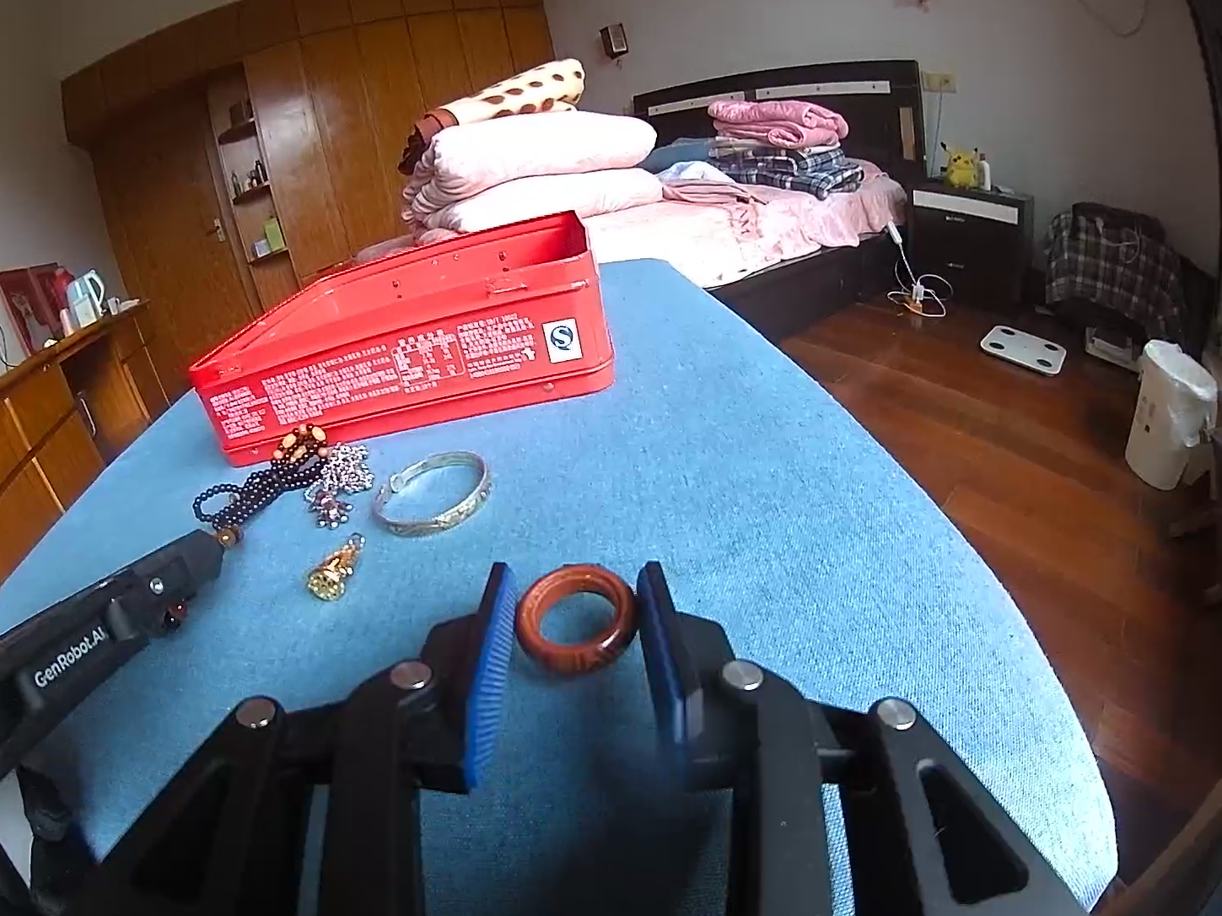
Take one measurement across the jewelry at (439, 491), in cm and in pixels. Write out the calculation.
Actual size: about 5.0 cm
Opposite edges: (379, 520), (488, 469)
Size in pixels = sqrt((488 - 379)^2 + (520 - 469)^2) = 120 px
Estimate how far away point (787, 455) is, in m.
0.182
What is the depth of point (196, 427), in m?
0.368
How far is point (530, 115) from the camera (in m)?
1.128
